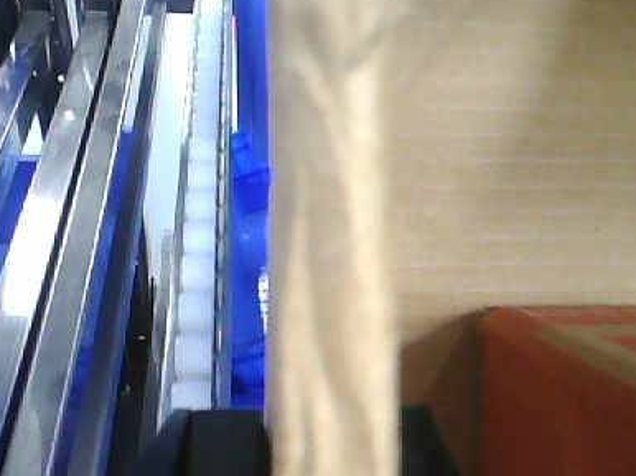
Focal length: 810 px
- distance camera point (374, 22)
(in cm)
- 7.5 centimetres.
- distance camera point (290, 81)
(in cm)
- 7.8 centimetres.
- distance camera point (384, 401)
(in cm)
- 7.9 centimetres.
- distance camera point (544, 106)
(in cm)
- 26.4 centimetres.
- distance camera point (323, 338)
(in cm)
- 7.9 centimetres.
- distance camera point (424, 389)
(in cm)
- 27.4 centimetres.
